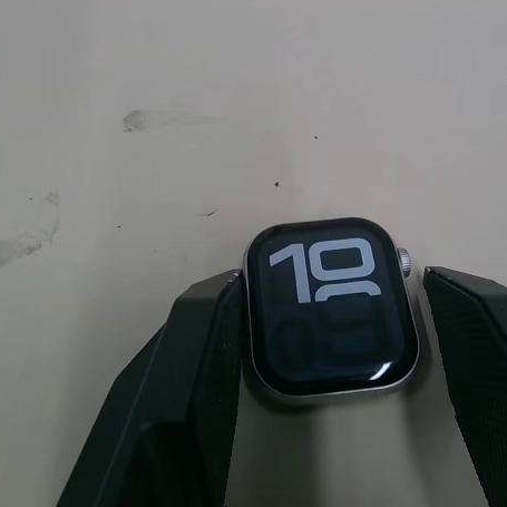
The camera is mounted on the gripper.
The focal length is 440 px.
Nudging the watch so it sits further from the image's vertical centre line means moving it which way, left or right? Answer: right
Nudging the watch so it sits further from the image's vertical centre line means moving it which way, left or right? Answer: right
